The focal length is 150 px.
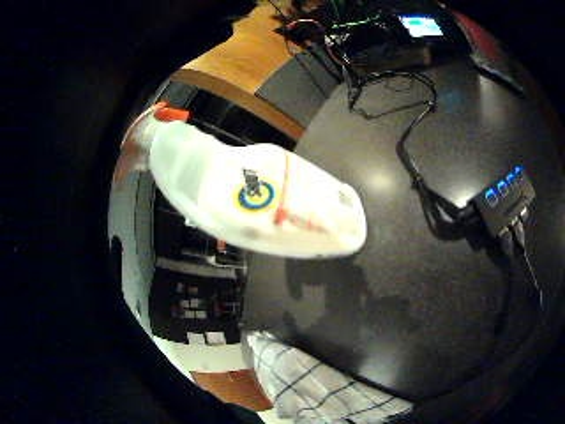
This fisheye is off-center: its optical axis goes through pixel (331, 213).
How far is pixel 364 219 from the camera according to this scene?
176 mm

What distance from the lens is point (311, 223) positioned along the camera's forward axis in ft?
0.355

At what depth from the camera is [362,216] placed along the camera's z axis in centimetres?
17.5

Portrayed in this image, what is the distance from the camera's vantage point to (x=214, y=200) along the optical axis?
63mm

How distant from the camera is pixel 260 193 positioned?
8.3cm

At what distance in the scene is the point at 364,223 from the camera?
6.82 inches

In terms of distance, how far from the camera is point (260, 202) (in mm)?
81
